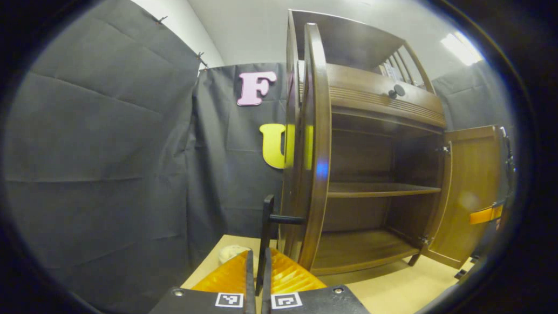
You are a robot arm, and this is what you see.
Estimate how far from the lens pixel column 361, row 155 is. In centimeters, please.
~42.7 cm

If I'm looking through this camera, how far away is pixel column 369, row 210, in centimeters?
~42.0 cm

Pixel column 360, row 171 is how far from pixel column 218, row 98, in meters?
~0.622 m

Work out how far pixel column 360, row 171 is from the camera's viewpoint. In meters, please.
~0.425 m

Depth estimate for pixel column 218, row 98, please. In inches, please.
~26.3 in

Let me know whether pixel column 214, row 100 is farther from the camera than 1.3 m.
nope

